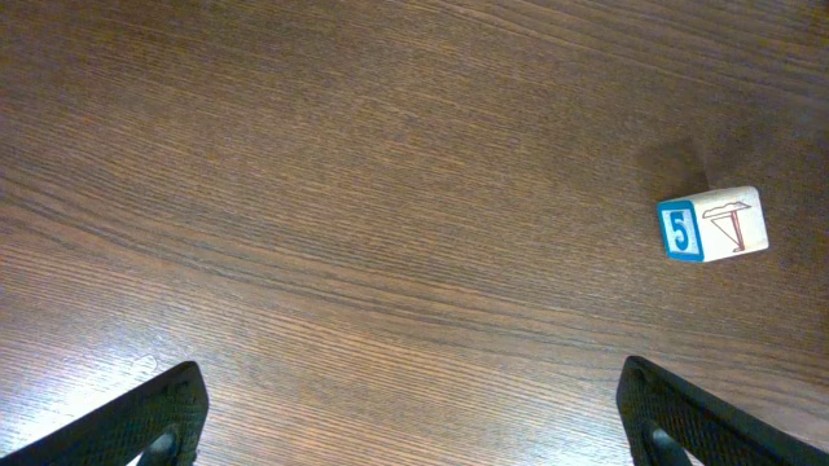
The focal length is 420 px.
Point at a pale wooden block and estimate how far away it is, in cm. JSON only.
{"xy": [713, 221], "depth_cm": 19.3}
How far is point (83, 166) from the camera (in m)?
0.22
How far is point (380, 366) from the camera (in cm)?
22.5
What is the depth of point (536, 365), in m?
0.23
